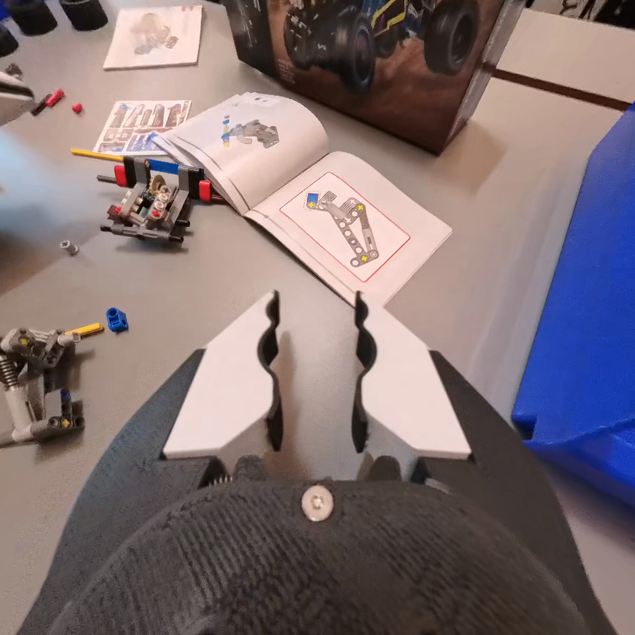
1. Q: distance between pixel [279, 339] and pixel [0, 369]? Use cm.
around 13.9cm
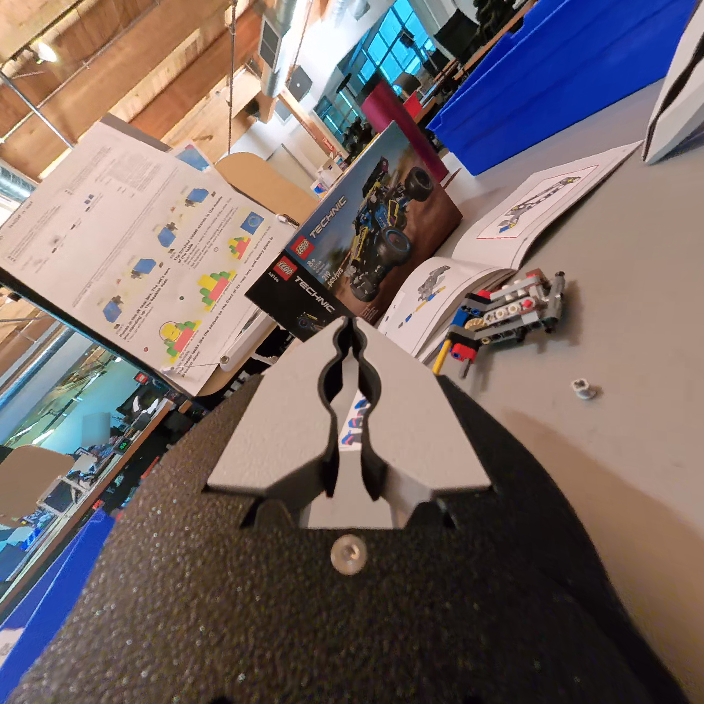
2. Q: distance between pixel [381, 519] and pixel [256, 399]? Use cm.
around 13.9cm
